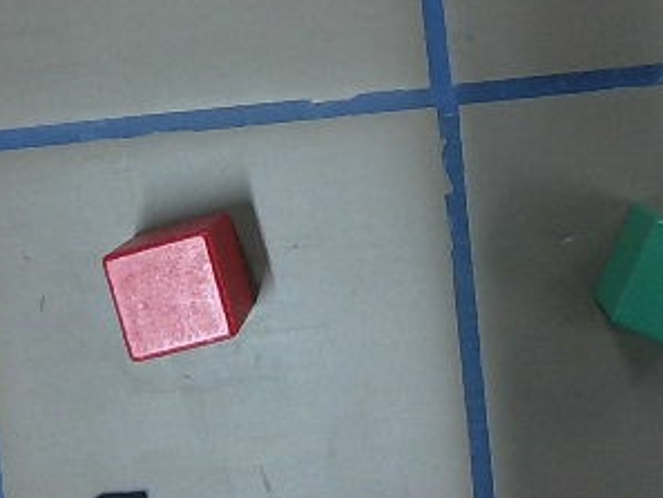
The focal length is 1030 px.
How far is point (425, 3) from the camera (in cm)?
48.3
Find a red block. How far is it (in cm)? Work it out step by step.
Location: (181, 284)
Edges: (117, 305), (248, 268)
Size in the image = sqrt((248 - 117)**2 + (305 - 268)**2) = 136 px
Actual size ~ 6.4 cm
Depth = focal length * actual size / size in the image = 1030 * 6.4 / 136 = 48.5 cm
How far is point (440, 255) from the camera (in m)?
0.494
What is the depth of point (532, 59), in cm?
48.4
